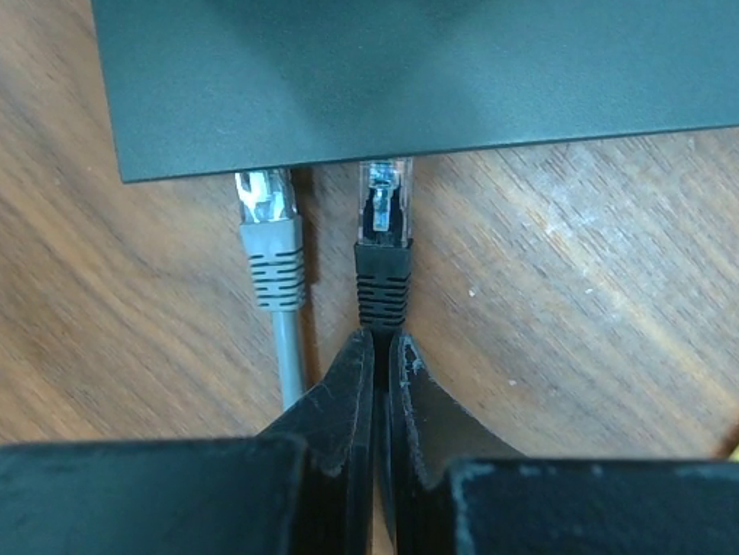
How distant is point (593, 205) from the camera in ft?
0.46

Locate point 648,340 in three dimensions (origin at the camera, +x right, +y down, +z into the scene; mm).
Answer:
(73, 16, 146)

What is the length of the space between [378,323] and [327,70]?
6.1cm

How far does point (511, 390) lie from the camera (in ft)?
0.50

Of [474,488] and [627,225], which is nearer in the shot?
[474,488]

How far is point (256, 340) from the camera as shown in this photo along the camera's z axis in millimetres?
156

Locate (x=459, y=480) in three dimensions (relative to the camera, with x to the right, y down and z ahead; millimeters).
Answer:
(6, 13, 35)

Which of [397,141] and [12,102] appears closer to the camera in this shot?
[397,141]

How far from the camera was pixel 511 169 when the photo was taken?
0.461ft

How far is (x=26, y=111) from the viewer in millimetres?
150

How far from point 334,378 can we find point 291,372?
4.0cm

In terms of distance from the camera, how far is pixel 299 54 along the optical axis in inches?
4.41

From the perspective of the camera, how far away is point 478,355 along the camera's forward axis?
0.15 metres

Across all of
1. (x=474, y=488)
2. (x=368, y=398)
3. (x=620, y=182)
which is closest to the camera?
(x=474, y=488)

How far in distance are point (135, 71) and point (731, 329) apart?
15.3 centimetres

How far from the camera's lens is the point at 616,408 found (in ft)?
0.49

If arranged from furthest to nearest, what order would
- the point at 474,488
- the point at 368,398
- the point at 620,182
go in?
the point at 620,182 > the point at 368,398 > the point at 474,488

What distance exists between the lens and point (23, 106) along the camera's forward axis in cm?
15.0

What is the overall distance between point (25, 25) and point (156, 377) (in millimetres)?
97

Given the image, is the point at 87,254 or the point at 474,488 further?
the point at 87,254

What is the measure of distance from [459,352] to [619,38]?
3.26 inches

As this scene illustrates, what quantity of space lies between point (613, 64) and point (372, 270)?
0.220 feet

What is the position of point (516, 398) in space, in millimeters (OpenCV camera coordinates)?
(39, 33, 152)
